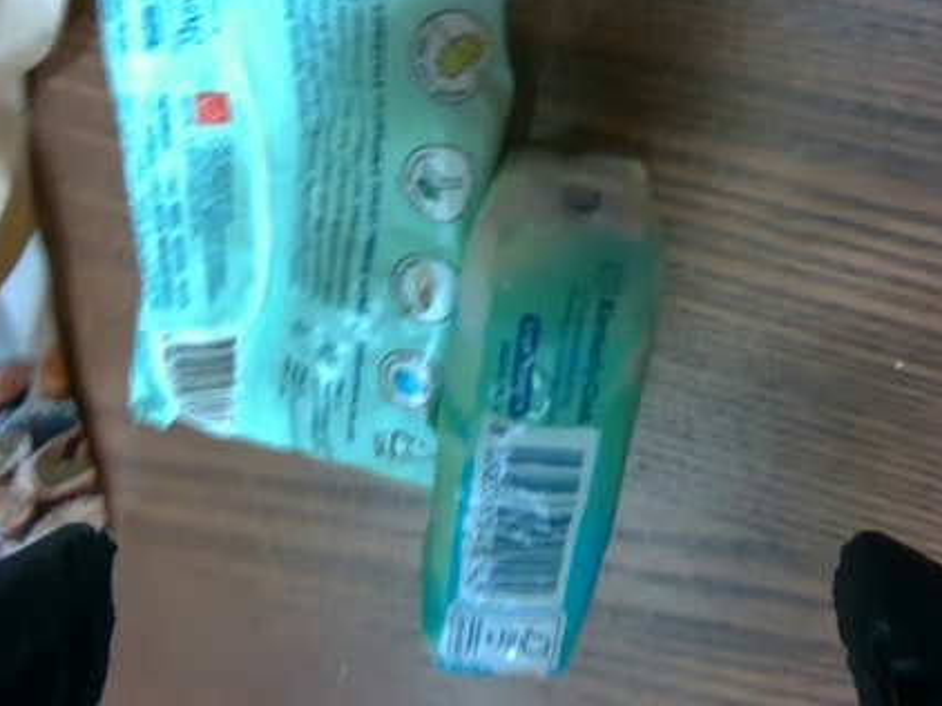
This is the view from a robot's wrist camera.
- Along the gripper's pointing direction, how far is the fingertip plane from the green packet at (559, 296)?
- Looks like 1 centimetre.
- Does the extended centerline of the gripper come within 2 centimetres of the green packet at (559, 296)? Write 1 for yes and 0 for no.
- 0
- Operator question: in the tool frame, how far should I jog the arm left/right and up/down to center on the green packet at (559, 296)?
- Go 0.8 centimetres right and 3.5 centimetres up.
